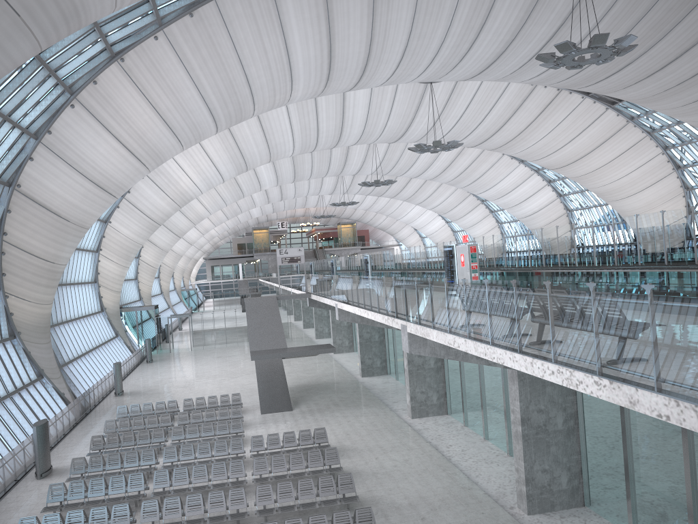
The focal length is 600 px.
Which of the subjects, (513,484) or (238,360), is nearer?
(513,484)

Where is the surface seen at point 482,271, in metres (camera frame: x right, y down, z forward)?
(4.77, 0.35, 21.52)

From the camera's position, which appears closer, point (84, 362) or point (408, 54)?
point (408, 54)

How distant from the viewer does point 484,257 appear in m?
25.0

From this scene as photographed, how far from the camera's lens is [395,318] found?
51.0 ft

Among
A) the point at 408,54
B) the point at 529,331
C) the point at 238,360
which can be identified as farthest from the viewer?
the point at 238,360

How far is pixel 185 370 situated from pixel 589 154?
37466 millimetres

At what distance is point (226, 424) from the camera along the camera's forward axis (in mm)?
22797

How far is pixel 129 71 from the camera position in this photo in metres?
24.5

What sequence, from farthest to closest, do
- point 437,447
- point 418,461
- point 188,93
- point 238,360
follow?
1. point 238,360
2. point 188,93
3. point 437,447
4. point 418,461

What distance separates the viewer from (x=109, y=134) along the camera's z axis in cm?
2632

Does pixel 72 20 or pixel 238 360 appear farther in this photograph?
pixel 238 360

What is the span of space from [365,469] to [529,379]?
21.6ft

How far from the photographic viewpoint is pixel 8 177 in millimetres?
24230

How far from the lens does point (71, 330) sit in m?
36.0

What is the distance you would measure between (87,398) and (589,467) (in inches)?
974

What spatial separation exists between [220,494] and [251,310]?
620 inches

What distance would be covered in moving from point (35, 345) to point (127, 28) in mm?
15411

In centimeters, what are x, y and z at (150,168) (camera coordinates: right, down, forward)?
(-1009, -477, 3079)

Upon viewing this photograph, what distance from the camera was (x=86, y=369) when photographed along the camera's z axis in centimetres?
3516

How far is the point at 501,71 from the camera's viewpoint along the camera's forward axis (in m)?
35.0

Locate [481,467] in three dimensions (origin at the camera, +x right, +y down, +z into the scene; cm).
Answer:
(408, 633, 1861)

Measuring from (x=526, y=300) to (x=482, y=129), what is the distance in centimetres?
4446
